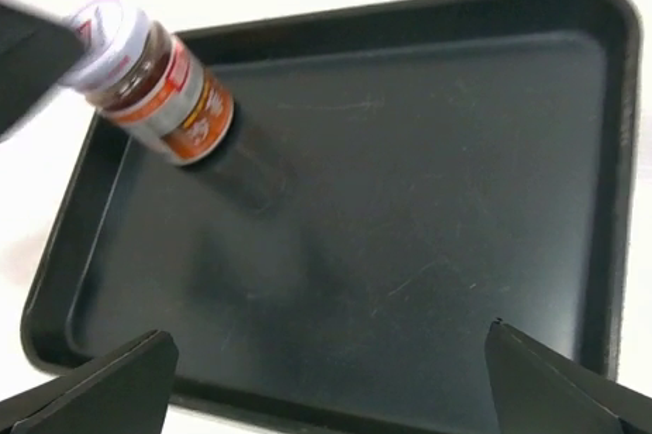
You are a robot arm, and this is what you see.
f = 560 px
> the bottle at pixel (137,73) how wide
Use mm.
Just about 60 millimetres.
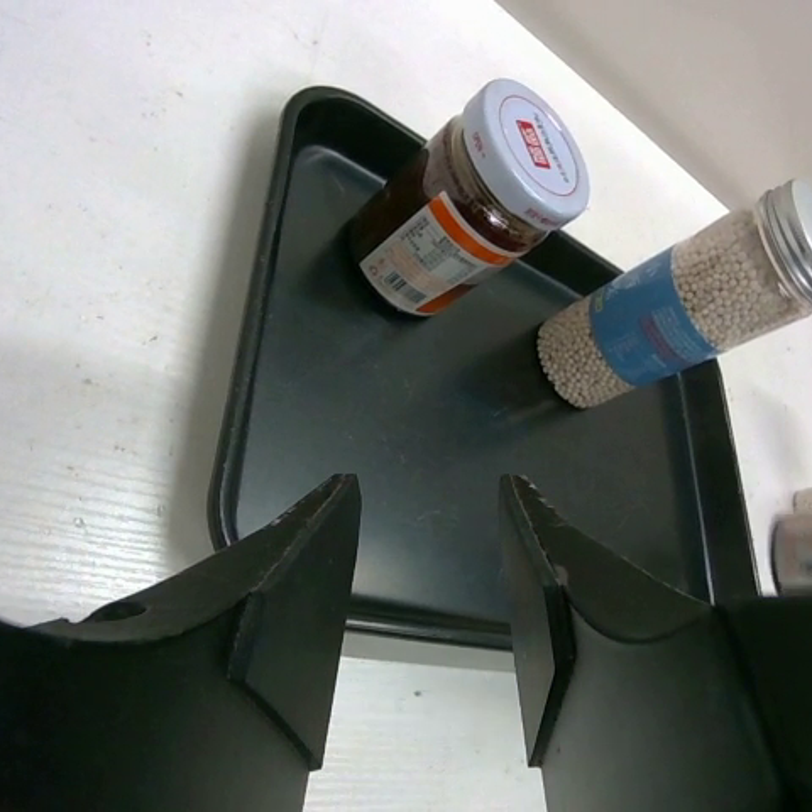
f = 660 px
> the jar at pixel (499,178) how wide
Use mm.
Just about 57 millimetres.
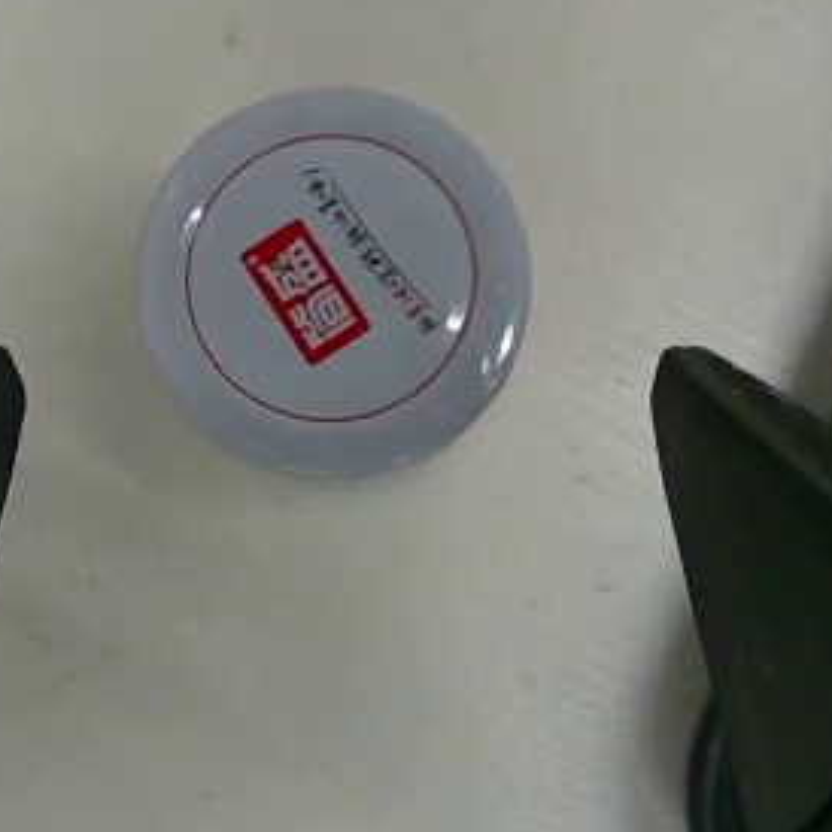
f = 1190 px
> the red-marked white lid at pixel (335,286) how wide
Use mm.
Just about 60 millimetres.
